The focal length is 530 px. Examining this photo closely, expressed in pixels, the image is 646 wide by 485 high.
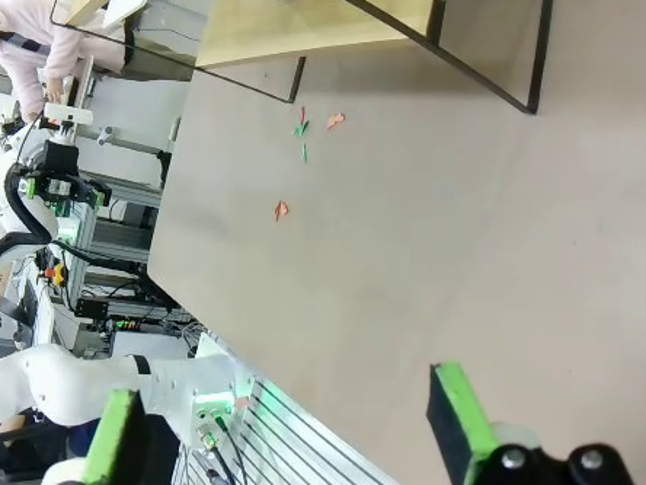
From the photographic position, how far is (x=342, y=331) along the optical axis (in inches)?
28.30

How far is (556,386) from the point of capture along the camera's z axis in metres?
0.436

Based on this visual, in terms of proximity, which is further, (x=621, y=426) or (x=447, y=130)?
(x=447, y=130)

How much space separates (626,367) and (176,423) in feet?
2.652

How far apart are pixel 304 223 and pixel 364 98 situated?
21.9cm

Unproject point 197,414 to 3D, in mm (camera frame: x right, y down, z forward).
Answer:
(-228, 320, 930)

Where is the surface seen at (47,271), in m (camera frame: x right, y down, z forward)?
(-1.345, 0.149, 2.356)

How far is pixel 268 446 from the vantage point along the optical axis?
0.898m

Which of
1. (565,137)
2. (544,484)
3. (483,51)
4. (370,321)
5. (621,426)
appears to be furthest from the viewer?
(370,321)

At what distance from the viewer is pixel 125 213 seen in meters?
2.809

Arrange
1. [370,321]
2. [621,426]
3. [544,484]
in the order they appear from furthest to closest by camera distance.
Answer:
[370,321] → [621,426] → [544,484]

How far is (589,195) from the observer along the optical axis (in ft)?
1.421

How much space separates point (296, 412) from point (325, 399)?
0.152m

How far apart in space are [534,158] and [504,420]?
0.832 feet

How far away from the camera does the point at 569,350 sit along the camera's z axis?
43.2 cm

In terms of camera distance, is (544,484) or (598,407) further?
(598,407)

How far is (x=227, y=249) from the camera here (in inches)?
41.59

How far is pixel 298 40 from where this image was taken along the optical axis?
1.767 feet

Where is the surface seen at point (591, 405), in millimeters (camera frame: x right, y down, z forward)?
(233, 138, 403)

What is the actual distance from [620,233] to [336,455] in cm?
55.6

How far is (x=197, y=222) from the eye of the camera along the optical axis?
119.8 centimetres

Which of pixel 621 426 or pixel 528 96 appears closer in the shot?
pixel 621 426

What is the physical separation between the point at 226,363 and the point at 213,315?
0.118m
